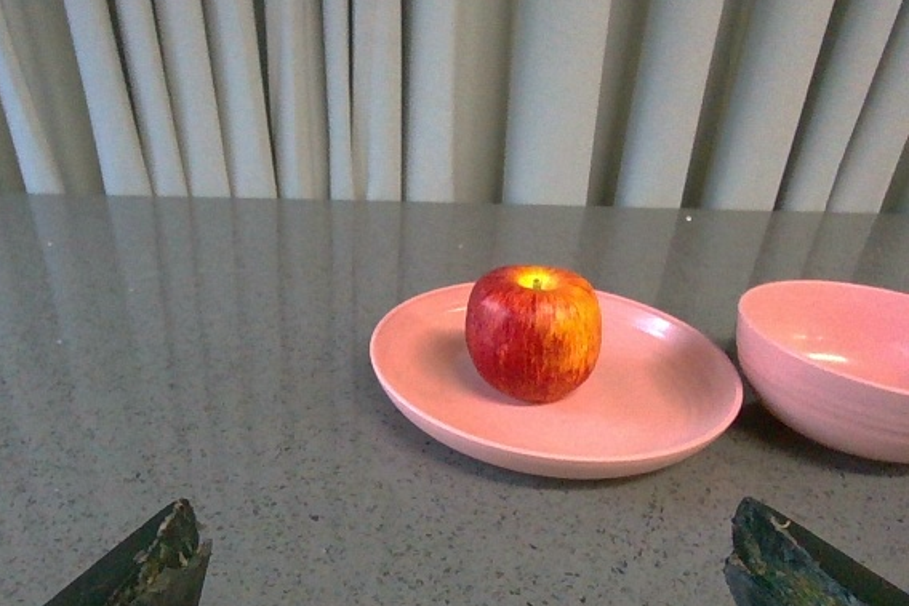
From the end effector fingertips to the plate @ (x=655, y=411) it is twenty-seven centimetres.
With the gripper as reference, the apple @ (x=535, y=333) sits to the right.
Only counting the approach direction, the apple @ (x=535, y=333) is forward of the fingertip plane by twenty centimetres.
